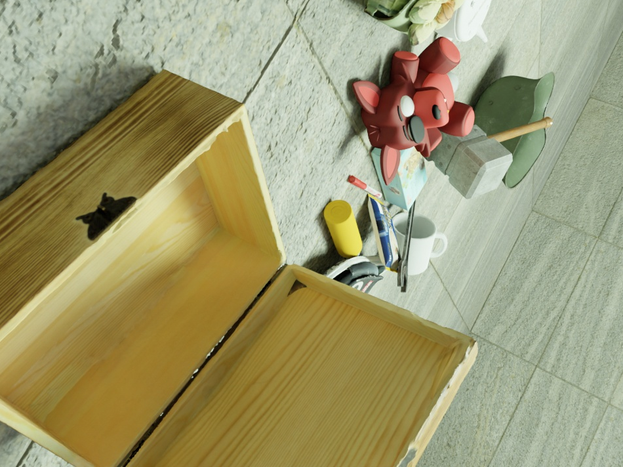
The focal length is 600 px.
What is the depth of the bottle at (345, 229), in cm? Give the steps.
Edge pixels: (333, 200), (352, 257)
Real size ≈ 9.5 cm
Size in pixels = sqrt((352 - 333)^2 + (257 - 200)^2) = 60 px
Depth = focal length * real size / size in pixels = 600 * 9.5 / 60 = 95.0 cm
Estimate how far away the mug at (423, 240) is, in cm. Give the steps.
Edge pixels: (403, 212), (422, 273)
Real size ≈ 12.7 cm
Size in pixels = sqrt((422 - 403)^2 + (273 - 212)^2) = 64 px
Depth = focal length * real size / size in pixels = 600 * 12.7 / 64 = 119.1 cm
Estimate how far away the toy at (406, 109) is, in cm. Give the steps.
Edge pixels: (394, 52), (430, 155)
Real size ≈ 16.0 cm
Size in pixels = sqrt((430 - 394)^2 + (155 - 52)^2) = 109 px
Depth = focal length * real size / size in pixels = 600 * 16.0 / 109 = 88.1 cm
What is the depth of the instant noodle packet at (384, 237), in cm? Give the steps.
Edge pixels: (376, 197), (392, 270)
Real size ≈ 12.9 cm
Size in pixels = sqrt((392 - 376)^2 + (270 - 197)^2) = 75 px
Depth = focal length * real size / size in pixels = 600 * 12.9 / 75 = 103.2 cm
